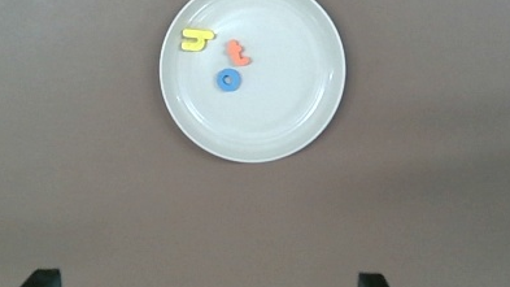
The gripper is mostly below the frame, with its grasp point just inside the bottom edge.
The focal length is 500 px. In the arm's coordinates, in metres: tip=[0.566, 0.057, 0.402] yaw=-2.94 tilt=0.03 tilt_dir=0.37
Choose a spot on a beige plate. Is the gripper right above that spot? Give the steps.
Beige plate: pixel (283, 113)
Spot straight below the gripper: (246, 110)
Error right in the picture ~ 0.041 m
Error up in the picture ~ -0.003 m
Picture right, in the arm's axes = (cos(yaw), sin(yaw)) = (cos(-2.94), sin(-2.94)) = (-0.980, -0.200)
Picture up, in the arm's axes = (-sin(yaw), cos(yaw)) = (0.200, -0.980)
Move = error right * picture right + error up * picture up = 0.041 * (-0.980, -0.200) + (-0.003) * (0.200, -0.980) = (-0.041, -0.005) m
Target = tip + move = (0.566, 0.057) + (-0.041, -0.005) = (0.525, 0.052) m
Distance to move = sqrt((-0.041)**2 + (-0.005)**2) = 0.041 m
Lined up (within 0.02 m)? 0.041 >= 0.02, so no
